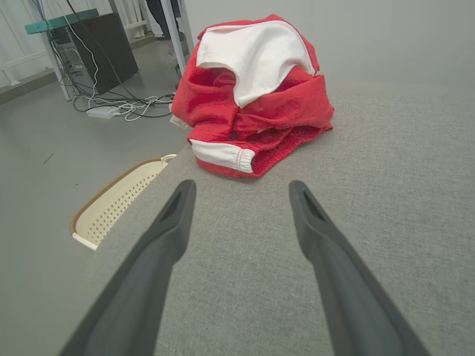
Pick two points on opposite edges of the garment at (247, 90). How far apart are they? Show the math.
Real span ≈ 17.5 cm
Endpoints: (215, 24), (282, 159)
Span in the image = √((282 - 215)² + (159 - 24)²) = 151 px
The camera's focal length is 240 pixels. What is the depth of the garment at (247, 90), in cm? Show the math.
Depth = focal length · real span / span in the image = 240 · 17.5 / 151 = 27.8 cm
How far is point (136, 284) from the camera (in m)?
0.063
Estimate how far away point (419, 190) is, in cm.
21.2
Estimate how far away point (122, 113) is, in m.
1.648
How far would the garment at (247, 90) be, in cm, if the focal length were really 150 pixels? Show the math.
Depth = focal length · real span / span in the image = 150 · 17.5 / 151 = 17.4 cm
